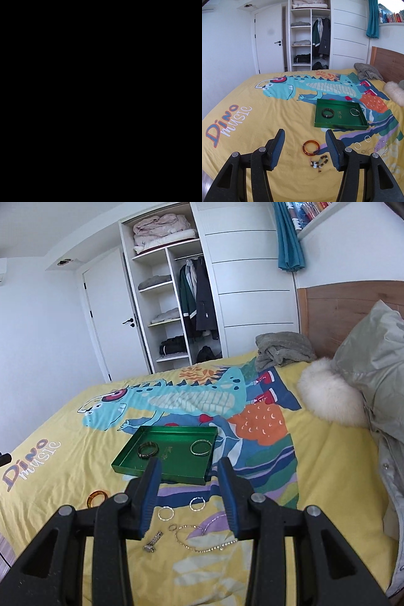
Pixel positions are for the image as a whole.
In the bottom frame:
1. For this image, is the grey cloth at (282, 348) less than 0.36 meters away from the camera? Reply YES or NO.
NO.
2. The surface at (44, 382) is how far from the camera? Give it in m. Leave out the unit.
1.595
